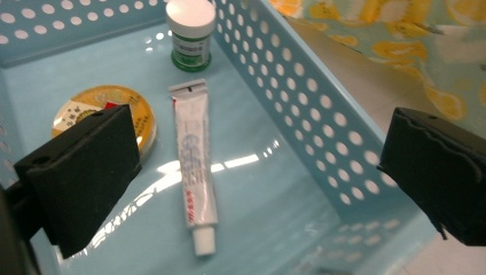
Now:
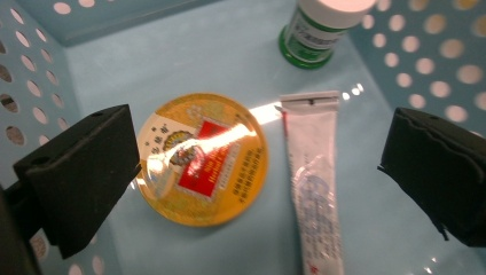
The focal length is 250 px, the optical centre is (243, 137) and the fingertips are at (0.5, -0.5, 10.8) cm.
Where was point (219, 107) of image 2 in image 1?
[118, 93]
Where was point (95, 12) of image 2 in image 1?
[30, 42]
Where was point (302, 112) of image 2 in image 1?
[185, 98]
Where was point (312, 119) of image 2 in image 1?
[191, 101]
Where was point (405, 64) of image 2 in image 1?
[248, 60]
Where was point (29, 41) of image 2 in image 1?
out of view
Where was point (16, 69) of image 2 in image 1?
out of view
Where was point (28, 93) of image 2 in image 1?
out of view
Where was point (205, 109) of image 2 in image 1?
[108, 95]
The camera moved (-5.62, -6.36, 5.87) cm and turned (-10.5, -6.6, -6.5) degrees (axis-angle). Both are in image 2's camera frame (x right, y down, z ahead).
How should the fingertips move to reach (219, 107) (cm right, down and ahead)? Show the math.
Same point in image 1: (118, 93)
Lens distortion: small
With the camera's turn undone = (118, 93) rotated by (10.5, 6.6, 6.5) degrees = (155, 34)
Disparity in y = 34 - 107 = -73 px
Pixels from centre = 34 - 137 = -103 px
Depth = (focal length * move down - pixels from centre * move ahead) / disparity = (250 * (-6.36) - (-103) * 5.87) / (-73) = (-1590 - (-604.61)) / (-73) = -985.39 / (-73) = 13.5 cm
Right of the camera = (x - centre x) * depth / focal length = (219 - 243) * 13.5 / 250 = -1.3 cm
Down from the camera = (y - centre y) * depth / focal length = (107 - 137) * 13.5 / 250 = -1.6 cm
From the fingertips = (right, down, depth) - fingertips = (-1.3, -1.6, 13.5) - (0.5, -0.5, 10.8) = (-1.8, -1.1, 2.7) cm
Is that point where the fingertips would close? no
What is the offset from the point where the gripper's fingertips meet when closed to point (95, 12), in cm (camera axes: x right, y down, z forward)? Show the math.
Same point in image 1: (30, 42)
Lens distortion: small
With the camera's turn undone = (30, 42) rotated by (10.5, 6.6, 6.5) degrees = (72, -27)
Disparity in y = -27 - 12 = -39 px
Pixels from centre = -27 - 137 = -164 px
Depth = (focal length * move down - pixels from centre * move ahead) / disparity = (250 * (-6.36) - (-164) * 5.87) / (-39) = (-1590 - (-962.68)) / (-39) = -627.32 / (-39) = 16.1 cm
Right of the camera ≈ -9.6 cm
Down from the camera ≈ -8.2 cm
From the fingertips = (right, down, depth) - fingertips = (-9.6, -8.2, 16.1) - (0.5, -0.5, 10.8) = (-10.1, -7.7, 5.3) cm
Is that point where the fingertips would close? no
